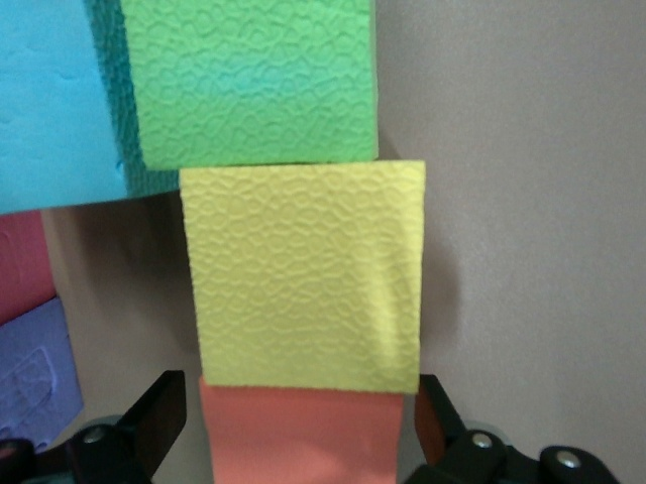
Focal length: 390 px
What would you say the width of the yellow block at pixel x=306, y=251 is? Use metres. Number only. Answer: 0.058
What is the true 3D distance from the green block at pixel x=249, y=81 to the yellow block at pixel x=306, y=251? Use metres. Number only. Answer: 0.042
